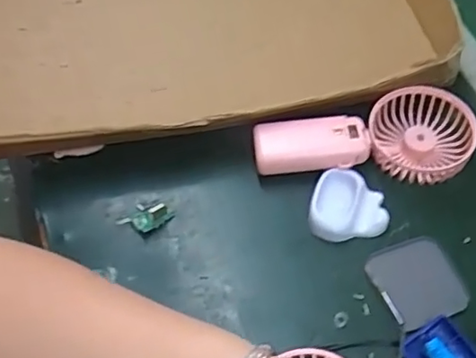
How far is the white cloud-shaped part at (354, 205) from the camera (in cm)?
47.2
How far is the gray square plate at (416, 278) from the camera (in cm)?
44.5
